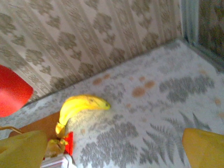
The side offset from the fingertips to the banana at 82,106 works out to 9.0 cm to the left.
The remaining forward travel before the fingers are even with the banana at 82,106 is 27.1 cm.
